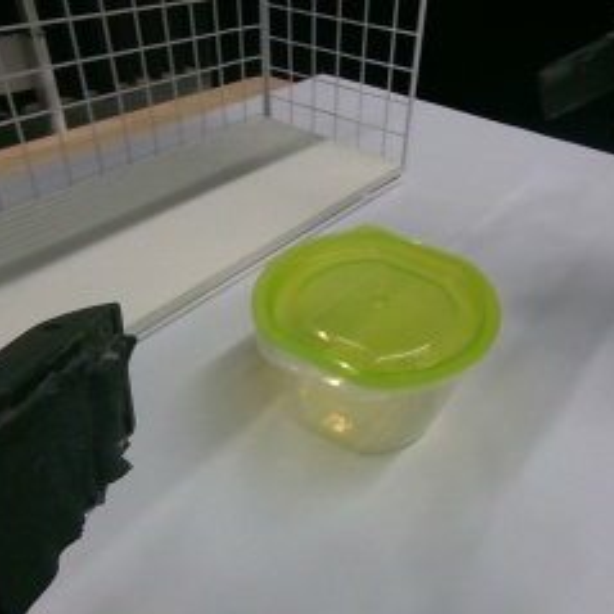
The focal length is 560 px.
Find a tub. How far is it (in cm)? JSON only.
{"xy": [378, 330], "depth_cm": 24.0}
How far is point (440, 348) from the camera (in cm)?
22.9
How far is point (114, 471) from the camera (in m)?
0.083
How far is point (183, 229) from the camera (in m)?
0.365
